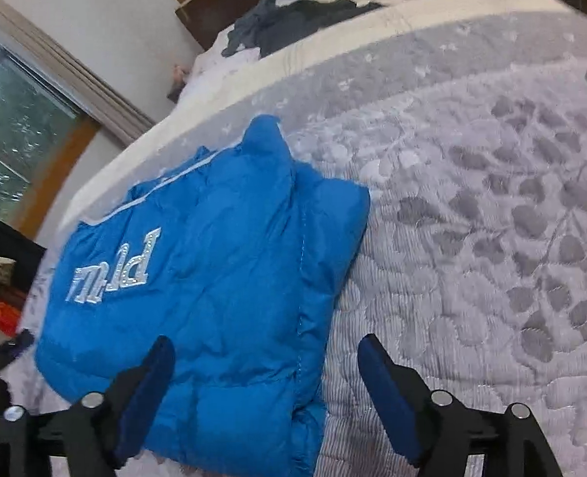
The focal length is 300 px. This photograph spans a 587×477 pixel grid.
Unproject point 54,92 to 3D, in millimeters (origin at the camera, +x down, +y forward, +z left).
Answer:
(-1125, 1482, 1699)

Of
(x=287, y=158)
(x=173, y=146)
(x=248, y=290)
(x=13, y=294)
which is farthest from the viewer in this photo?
(x=13, y=294)

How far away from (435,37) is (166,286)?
0.391m

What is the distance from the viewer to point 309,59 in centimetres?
39.2

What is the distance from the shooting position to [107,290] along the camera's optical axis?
0.775 feet

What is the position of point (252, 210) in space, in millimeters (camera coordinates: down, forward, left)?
(-17, 183, 25)

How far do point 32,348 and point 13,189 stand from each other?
1.475 meters

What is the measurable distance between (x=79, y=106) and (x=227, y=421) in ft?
7.585

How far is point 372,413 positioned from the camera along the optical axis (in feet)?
0.448

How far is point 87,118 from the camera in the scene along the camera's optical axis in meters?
1.683

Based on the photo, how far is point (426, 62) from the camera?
10.14 inches

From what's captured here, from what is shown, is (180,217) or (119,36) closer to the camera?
(180,217)

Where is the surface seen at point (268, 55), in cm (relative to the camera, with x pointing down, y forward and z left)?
(-39.4, 55.7, 4.4)

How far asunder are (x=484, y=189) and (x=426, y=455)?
0.552ft

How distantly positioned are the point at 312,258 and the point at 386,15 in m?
0.454

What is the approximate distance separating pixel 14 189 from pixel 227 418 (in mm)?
2045

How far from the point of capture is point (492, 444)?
2.16 inches

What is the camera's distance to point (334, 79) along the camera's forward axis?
1.057ft

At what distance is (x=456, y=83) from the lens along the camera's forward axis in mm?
222

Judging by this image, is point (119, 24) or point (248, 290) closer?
point (248, 290)

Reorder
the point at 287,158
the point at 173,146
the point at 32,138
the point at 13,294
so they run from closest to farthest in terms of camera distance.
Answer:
the point at 287,158
the point at 173,146
the point at 13,294
the point at 32,138

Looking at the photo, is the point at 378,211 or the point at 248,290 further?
the point at 378,211

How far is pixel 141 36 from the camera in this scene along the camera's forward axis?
2.136 metres
